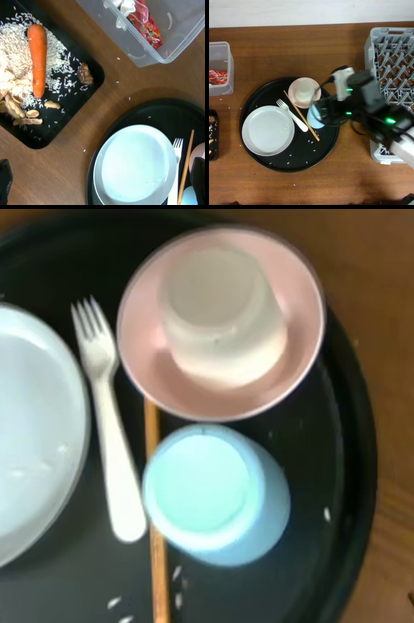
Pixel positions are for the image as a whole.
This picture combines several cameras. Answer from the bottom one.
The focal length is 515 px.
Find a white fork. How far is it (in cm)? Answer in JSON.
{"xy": [103, 422], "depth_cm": 34.1}
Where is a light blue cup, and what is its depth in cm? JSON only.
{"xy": [213, 493], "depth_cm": 23.7}
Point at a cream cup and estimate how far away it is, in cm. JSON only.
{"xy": [218, 314], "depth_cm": 26.5}
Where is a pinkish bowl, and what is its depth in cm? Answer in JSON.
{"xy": [284, 359], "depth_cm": 29.4}
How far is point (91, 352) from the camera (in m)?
0.364
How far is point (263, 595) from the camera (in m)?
0.293
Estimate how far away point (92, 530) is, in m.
0.328
